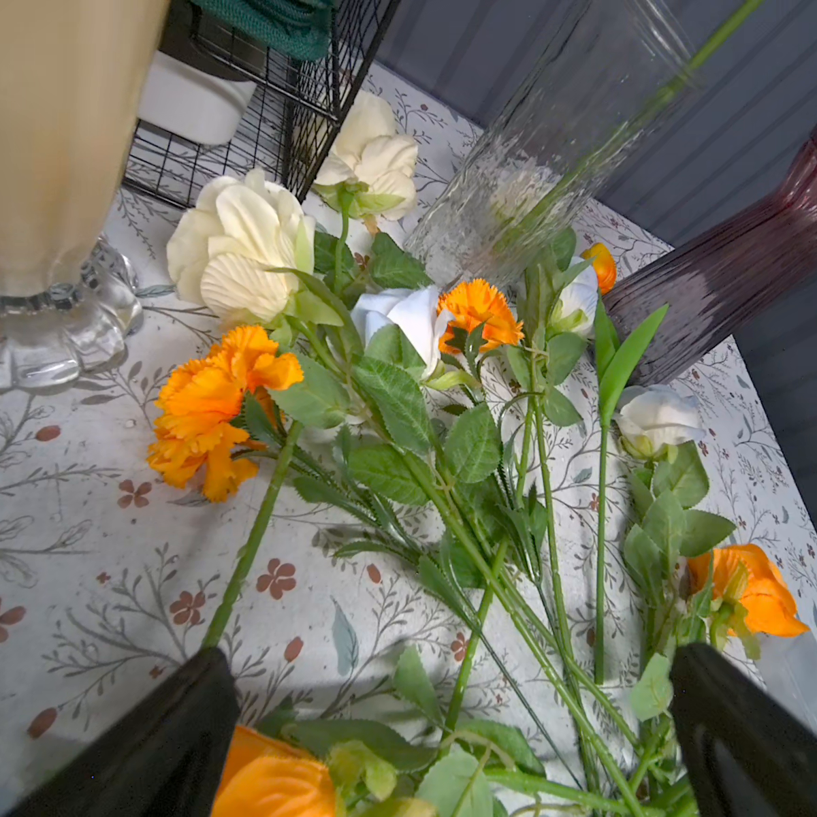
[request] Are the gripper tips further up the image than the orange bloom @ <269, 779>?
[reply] Yes.
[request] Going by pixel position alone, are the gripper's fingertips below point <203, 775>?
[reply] No.
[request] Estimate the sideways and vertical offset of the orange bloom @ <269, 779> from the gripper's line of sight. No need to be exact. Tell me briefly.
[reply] Go 5 cm to the left and 6 cm down.
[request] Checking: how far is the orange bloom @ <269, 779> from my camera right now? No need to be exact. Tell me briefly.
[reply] Estimated at 13 cm.
